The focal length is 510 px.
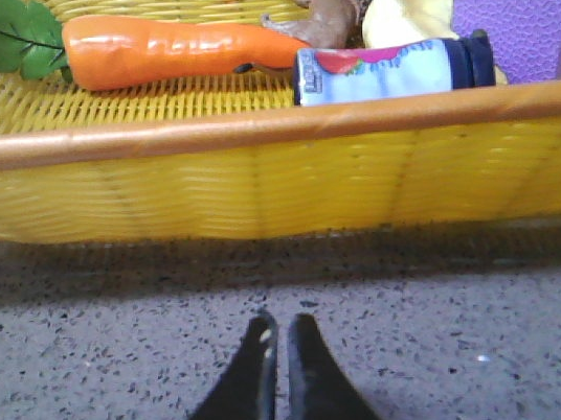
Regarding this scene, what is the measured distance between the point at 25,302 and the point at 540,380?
0.560 feet

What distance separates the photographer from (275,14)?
370mm

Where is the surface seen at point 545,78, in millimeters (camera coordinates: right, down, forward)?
(129, -64, 252)

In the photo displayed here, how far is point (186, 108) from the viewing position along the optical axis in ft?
0.941

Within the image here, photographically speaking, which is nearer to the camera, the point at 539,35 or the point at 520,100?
the point at 520,100

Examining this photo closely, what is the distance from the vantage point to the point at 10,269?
0.649 feet

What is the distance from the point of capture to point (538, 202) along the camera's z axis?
0.565 ft

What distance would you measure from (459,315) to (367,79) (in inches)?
3.80

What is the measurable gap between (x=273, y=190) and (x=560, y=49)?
0.568 ft

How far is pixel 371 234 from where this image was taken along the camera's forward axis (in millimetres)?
201

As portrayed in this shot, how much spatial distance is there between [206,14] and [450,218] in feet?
0.862

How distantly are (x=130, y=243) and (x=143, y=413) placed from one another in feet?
0.242

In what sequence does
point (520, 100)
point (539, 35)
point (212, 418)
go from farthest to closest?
point (539, 35) → point (520, 100) → point (212, 418)

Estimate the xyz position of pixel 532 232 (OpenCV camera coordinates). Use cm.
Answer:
(9.6, 0.9, 19.8)

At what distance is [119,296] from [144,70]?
0.155m

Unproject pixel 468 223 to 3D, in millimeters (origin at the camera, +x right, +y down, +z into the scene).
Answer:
(73, 5, 201)

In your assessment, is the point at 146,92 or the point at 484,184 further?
the point at 146,92

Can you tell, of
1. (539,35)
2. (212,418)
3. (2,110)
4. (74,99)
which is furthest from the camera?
(74,99)

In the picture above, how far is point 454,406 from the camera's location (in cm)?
14.5

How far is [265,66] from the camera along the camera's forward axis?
297 mm

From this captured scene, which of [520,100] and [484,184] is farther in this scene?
[484,184]

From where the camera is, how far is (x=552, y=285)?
0.177 m

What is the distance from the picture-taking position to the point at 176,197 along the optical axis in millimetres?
155
